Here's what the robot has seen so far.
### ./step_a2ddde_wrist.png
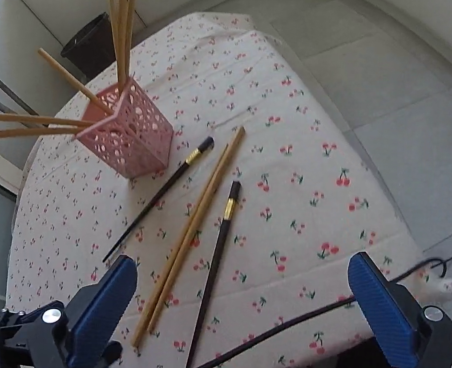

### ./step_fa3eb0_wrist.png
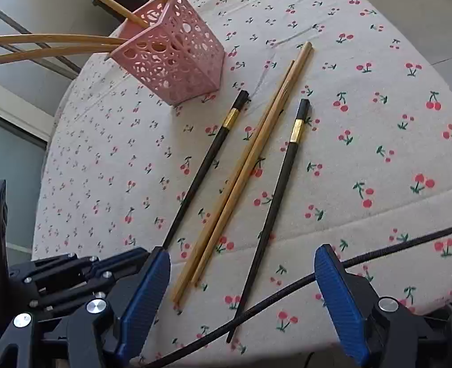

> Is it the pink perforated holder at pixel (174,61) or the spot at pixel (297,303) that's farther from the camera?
the pink perforated holder at pixel (174,61)
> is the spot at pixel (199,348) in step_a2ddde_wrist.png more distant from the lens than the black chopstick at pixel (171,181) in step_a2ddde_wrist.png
nope
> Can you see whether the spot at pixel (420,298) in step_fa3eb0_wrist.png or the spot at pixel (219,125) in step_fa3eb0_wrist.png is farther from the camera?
the spot at pixel (219,125) in step_fa3eb0_wrist.png
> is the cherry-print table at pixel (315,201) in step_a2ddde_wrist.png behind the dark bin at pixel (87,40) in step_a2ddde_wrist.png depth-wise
nope
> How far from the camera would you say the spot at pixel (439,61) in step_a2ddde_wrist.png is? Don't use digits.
twenty inches
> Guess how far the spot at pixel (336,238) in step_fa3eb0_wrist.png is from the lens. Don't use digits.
seven inches
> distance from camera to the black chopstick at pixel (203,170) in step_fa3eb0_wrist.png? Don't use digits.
ten inches
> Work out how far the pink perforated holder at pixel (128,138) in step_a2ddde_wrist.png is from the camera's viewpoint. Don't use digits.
eleven inches
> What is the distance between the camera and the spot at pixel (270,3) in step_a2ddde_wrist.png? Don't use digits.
thirty-eight inches
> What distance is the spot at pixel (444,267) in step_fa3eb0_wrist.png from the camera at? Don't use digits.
five inches
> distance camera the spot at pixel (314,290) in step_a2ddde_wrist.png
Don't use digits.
eight inches
